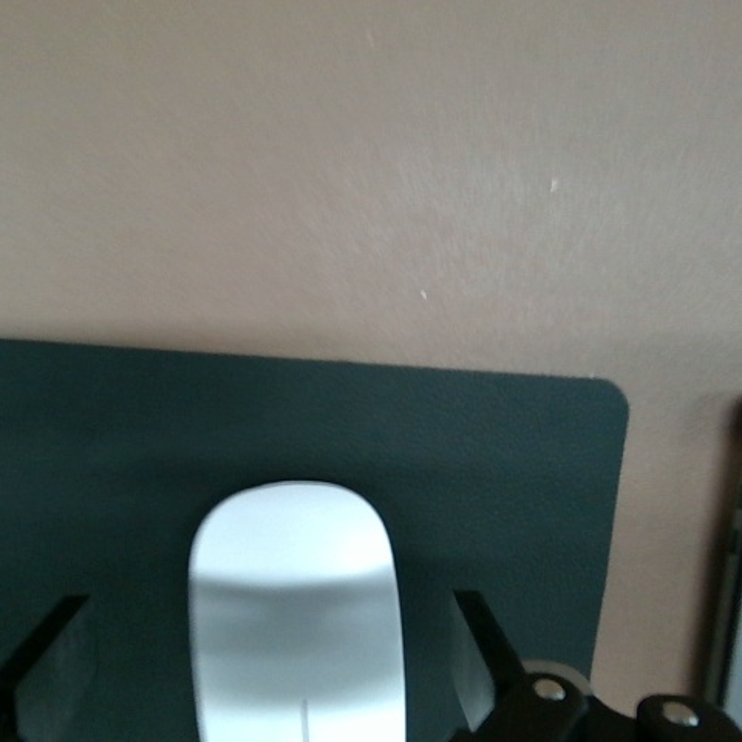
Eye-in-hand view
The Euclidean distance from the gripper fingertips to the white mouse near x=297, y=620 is 1.0 centimeters.
